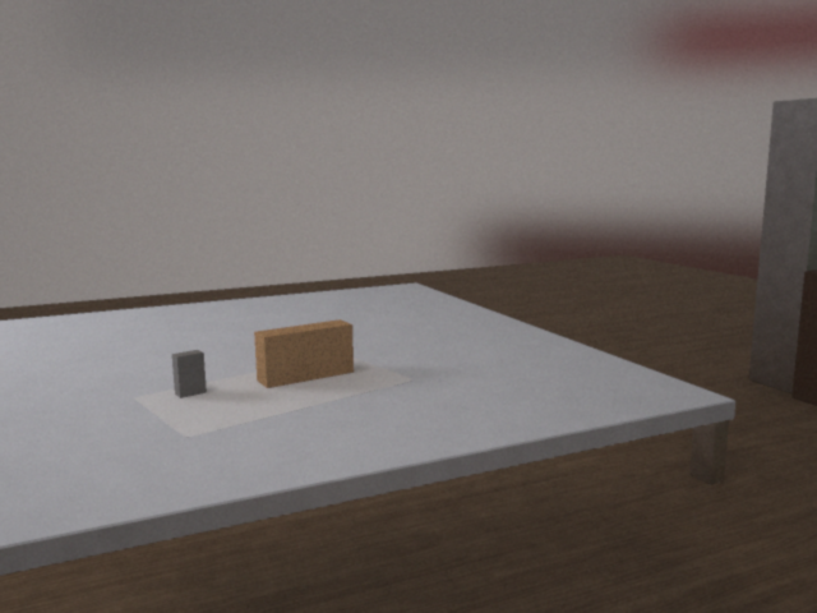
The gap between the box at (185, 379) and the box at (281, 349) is 0.08 m.
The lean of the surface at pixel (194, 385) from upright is 0 degrees.
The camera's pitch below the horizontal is 12 degrees.
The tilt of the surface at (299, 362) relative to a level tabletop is 90 degrees.
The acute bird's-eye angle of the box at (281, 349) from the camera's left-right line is 32 degrees.
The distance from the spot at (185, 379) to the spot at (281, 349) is 0.15 m.
